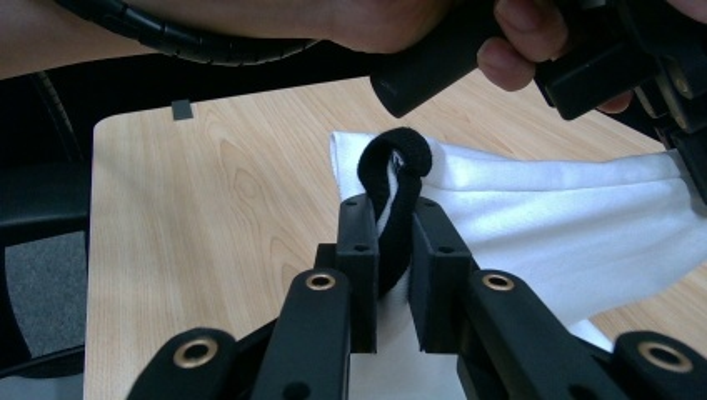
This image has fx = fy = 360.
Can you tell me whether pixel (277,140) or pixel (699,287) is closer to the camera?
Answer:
pixel (699,287)
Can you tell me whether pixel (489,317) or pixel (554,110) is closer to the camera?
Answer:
pixel (489,317)
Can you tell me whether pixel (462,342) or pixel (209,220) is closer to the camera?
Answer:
pixel (462,342)
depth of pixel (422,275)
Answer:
3.2 inches
